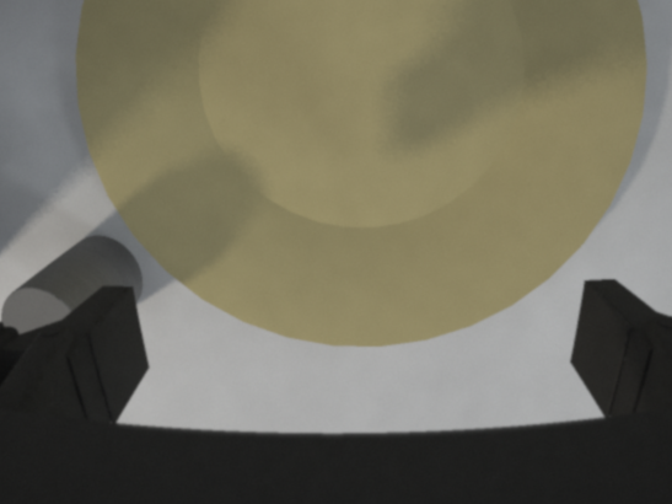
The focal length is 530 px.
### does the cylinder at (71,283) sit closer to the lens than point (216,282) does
yes

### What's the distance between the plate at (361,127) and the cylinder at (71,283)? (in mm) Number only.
104

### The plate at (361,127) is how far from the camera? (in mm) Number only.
165

